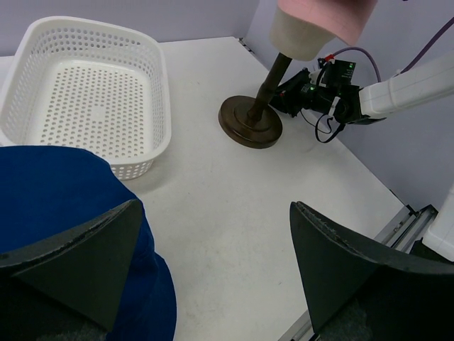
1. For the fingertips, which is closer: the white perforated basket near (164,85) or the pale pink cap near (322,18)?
pale pink cap
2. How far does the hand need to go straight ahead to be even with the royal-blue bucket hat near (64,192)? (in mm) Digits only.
28
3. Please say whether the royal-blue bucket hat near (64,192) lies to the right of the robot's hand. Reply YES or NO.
NO
